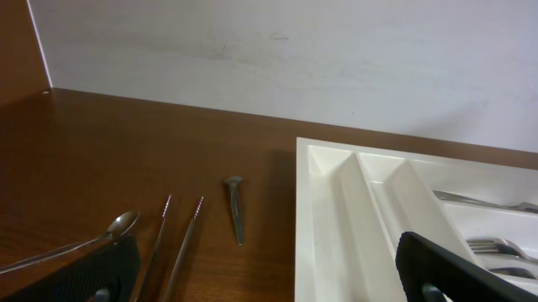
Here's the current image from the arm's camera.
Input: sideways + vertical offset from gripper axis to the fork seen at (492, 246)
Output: Right by 0.274 metres, down by 0.179 metres
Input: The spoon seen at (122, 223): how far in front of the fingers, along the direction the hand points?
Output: Approximately 0.167 metres
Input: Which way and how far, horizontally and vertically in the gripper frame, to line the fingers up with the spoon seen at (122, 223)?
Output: Left by 0.166 metres, down by 0.135 metres
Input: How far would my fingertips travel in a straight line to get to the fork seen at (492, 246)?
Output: Approximately 0.373 metres
